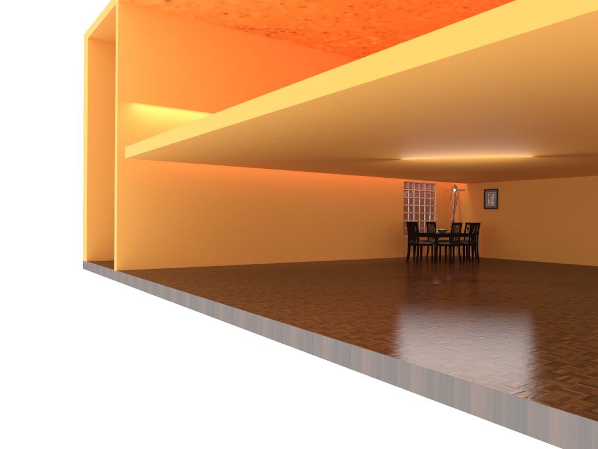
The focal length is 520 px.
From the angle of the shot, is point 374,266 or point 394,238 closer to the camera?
point 374,266

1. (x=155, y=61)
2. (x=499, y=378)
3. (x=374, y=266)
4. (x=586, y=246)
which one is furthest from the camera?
(x=586, y=246)

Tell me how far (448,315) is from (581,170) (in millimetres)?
5813

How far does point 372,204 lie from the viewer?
36.6 ft

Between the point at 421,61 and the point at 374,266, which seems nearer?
the point at 421,61

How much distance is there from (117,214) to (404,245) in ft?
21.0

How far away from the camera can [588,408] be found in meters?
2.31

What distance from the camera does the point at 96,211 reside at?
32.3 ft

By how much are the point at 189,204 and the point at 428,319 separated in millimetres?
5438

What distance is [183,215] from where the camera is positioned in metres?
8.72

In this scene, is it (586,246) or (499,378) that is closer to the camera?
(499,378)

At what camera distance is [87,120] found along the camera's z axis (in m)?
9.74

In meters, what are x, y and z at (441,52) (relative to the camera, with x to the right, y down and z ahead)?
(0.78, -0.94, 2.83)

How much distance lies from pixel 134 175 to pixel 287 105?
4849 mm

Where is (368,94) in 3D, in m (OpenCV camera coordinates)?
(0.49, -0.92, 3.65)

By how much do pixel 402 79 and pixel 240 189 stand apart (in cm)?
631

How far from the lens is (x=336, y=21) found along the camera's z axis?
881 cm

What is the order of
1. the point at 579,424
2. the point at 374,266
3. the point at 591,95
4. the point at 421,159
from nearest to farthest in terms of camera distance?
the point at 579,424 → the point at 591,95 → the point at 421,159 → the point at 374,266

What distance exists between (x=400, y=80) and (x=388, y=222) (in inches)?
327

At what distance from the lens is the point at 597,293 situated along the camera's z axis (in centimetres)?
607

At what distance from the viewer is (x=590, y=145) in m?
6.00

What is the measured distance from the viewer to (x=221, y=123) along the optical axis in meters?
5.08

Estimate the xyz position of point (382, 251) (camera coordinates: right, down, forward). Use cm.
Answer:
(183, 59, 1133)
